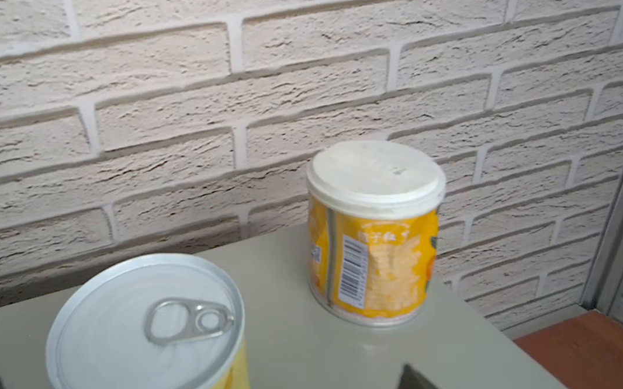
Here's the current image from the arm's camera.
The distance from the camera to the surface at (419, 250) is 22 centimetres.
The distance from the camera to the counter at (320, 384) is 20 centimetres.
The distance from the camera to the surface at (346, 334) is 23 centimetres.
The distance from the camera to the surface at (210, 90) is 35 centimetres.
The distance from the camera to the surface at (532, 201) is 66 centimetres.
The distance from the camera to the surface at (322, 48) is 39 centimetres.
